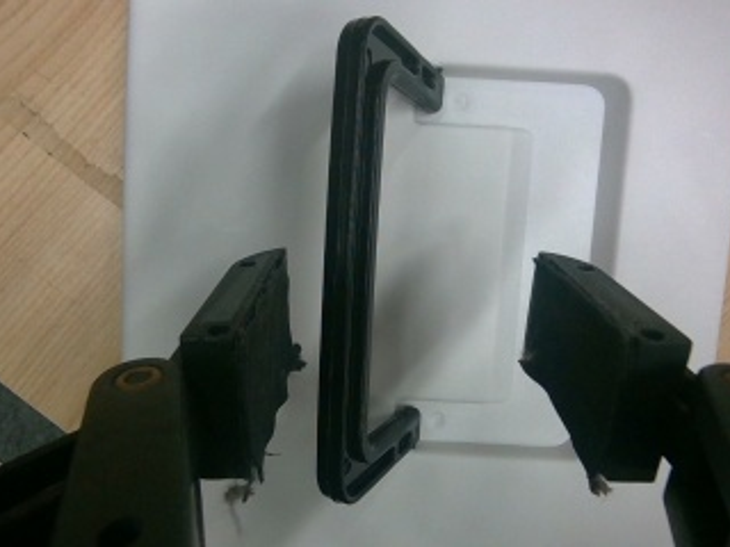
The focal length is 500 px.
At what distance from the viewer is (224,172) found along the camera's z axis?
149mm

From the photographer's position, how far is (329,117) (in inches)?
5.73

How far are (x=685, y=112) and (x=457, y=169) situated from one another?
6.6 centimetres

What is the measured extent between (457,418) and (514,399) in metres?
0.02

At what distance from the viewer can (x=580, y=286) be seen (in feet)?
0.29

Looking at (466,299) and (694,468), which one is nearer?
(694,468)

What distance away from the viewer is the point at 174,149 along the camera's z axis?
148 mm

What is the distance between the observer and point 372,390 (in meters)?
0.15

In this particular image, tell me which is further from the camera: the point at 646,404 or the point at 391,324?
the point at 391,324

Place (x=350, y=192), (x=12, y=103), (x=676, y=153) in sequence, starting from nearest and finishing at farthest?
(x=350, y=192) → (x=676, y=153) → (x=12, y=103)

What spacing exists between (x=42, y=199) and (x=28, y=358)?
0.189 ft

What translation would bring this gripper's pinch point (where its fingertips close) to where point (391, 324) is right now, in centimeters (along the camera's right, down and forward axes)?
(-0.2, 0.8, 3.6)

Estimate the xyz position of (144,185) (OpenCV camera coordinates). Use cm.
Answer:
(-6.7, -2.7, 15.0)

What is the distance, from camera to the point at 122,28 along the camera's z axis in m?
0.17

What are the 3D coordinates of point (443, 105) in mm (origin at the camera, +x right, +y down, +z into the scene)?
(23, -49, 144)

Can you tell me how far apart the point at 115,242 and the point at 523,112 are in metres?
0.14

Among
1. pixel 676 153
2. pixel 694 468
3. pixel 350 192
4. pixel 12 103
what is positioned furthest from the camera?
pixel 12 103

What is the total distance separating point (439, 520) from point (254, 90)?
143mm

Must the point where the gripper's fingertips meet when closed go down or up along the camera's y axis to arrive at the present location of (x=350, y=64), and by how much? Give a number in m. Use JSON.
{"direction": "up", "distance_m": 0.049}

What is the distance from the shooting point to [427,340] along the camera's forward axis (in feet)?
0.49

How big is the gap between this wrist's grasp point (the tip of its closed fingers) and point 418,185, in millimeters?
47

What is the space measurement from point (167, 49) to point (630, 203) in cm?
14.3

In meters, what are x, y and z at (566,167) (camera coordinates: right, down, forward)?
(0.059, -0.031, 0.145)

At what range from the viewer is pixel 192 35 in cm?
14.5

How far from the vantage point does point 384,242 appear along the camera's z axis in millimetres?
148

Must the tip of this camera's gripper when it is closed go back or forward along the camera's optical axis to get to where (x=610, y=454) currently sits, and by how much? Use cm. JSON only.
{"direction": "back", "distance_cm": 3.6}
